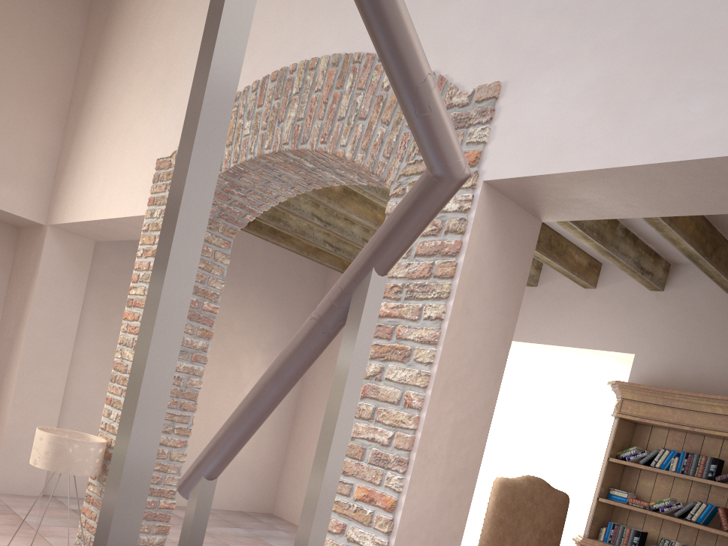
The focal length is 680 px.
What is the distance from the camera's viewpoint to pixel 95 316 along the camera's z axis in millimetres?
6148

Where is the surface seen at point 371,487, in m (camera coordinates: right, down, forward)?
(0.03, 0.77, 2.42)

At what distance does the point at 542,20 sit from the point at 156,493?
3183 mm

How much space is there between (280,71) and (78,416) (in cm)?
382

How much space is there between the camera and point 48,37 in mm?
6031

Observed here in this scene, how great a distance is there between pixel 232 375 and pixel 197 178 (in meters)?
6.56

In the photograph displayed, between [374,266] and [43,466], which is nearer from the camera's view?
[374,266]

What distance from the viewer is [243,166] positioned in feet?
12.4

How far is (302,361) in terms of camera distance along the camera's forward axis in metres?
1.03

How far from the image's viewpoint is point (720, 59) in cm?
202

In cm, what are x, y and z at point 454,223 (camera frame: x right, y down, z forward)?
(32, -16, 252)

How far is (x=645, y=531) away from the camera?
14.3 ft

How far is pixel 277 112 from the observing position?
11.9ft

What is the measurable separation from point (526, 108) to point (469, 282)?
580mm

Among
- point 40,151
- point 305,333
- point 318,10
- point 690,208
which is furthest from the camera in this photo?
point 40,151

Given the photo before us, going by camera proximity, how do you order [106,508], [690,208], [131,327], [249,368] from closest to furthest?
[106,508] → [690,208] → [131,327] → [249,368]

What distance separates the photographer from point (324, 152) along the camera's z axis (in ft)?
10.7

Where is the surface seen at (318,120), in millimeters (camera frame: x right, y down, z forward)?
(-199, -652, 3349)

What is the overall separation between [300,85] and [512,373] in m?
6.44

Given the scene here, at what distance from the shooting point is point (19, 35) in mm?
5895

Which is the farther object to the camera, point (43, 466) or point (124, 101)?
point (124, 101)

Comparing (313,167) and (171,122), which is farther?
(171,122)

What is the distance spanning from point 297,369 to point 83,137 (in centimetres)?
518
